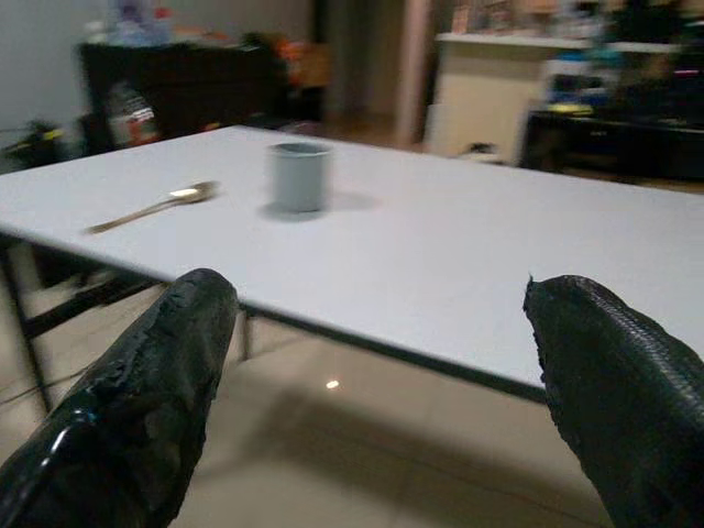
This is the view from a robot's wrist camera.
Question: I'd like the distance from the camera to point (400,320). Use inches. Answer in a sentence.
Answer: From the lens, point (400,320) is about 15.6 in away.

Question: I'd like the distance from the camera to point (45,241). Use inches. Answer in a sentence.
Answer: From the lens, point (45,241) is about 19.2 in away.

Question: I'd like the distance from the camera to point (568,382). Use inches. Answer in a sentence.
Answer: From the lens, point (568,382) is about 3.3 in away.

